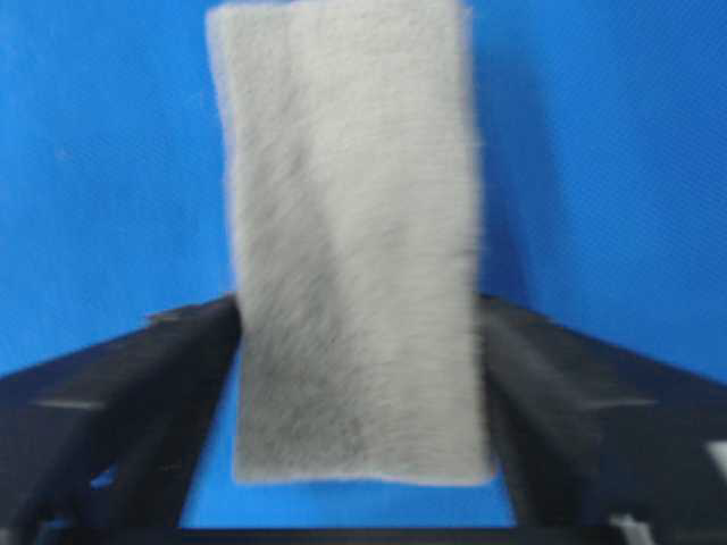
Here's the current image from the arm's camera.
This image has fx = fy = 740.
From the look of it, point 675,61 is 17.9 centimeters from the camera.
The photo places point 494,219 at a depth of 17.8 centimeters.
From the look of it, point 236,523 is 17.6 centimeters from the camera.
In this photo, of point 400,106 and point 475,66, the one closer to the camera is point 400,106.
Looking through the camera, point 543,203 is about 17.8 centimeters away.
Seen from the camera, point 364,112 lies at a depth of 15.8 centimeters.
